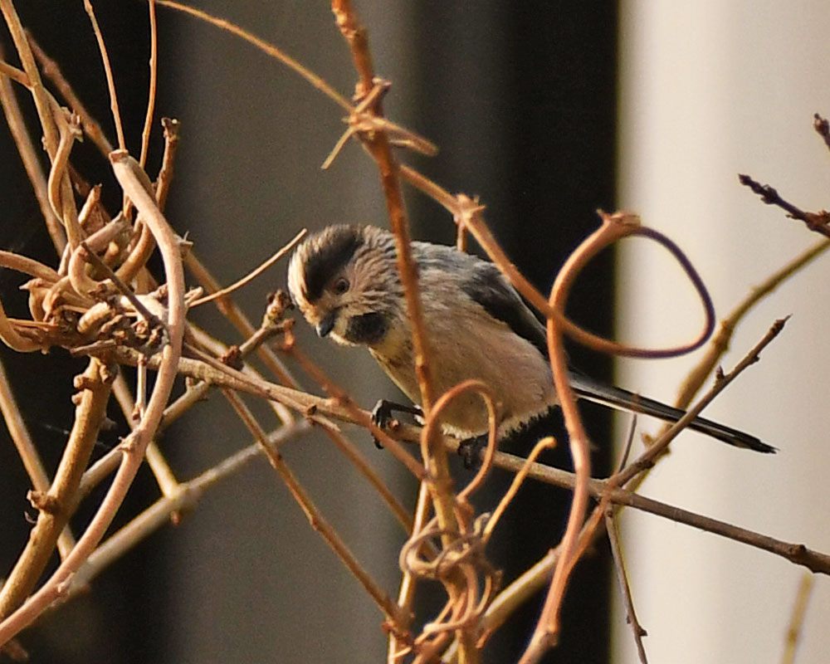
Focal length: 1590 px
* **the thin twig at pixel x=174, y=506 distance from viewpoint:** 0.36 m
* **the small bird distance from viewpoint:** 0.42 m
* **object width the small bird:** 0.04 m
